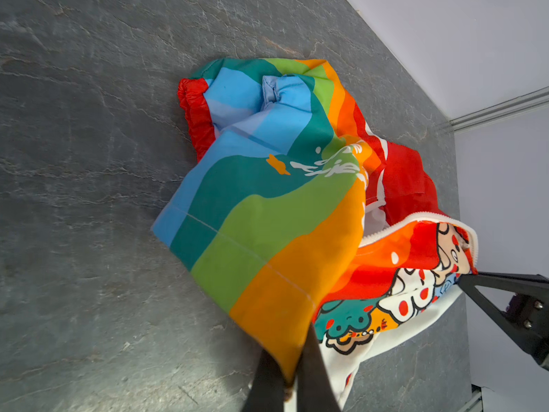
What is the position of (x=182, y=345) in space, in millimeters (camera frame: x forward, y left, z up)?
(200, 76, -108)

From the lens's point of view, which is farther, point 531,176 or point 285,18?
point 531,176

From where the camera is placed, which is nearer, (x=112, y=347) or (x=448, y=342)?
(x=112, y=347)

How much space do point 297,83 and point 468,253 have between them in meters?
0.271

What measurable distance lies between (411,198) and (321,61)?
25.2 cm

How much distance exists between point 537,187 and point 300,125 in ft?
2.436

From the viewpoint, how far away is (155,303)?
0.629 ft

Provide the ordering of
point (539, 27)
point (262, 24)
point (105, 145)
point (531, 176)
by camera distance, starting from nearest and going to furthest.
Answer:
1. point (105, 145)
2. point (262, 24)
3. point (539, 27)
4. point (531, 176)

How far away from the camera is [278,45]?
0.990ft

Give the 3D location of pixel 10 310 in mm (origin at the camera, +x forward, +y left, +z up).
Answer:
(148, 157, -58)

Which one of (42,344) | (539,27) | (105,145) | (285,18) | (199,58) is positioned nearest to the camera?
(42,344)

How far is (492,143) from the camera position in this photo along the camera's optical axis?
66.3 cm

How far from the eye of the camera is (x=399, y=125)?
0.484 m

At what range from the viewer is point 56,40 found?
0.173 metres

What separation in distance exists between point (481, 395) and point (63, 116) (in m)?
0.959

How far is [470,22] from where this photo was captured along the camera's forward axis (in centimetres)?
45.8

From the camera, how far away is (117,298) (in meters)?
0.178

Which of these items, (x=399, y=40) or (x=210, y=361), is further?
(x=399, y=40)

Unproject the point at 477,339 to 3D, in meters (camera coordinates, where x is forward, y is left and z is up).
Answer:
(0.604, -0.544, -0.335)

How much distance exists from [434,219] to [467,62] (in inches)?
21.37

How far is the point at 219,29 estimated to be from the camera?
0.252 m

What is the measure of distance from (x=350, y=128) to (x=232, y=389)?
32.2cm

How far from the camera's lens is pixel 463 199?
2.259 feet
